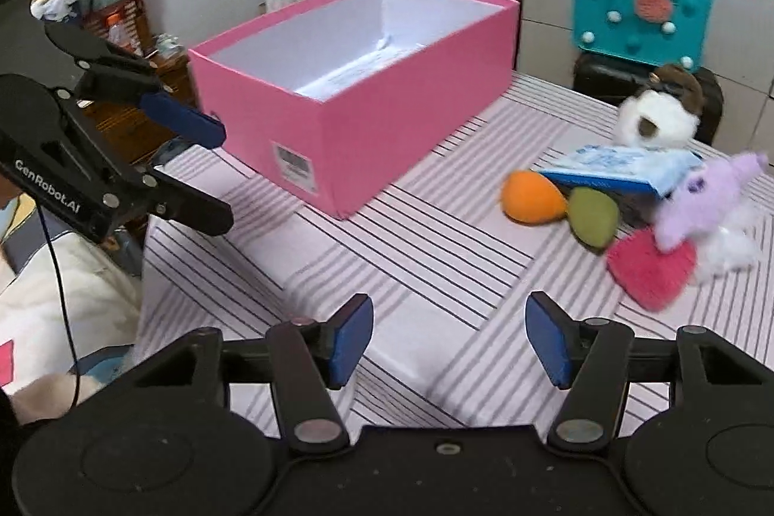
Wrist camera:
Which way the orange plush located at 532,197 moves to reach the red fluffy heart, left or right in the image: right.
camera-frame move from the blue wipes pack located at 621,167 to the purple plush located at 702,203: 4.3cm right, 2.7cm down and 5.0cm back
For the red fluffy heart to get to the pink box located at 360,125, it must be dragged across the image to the left.
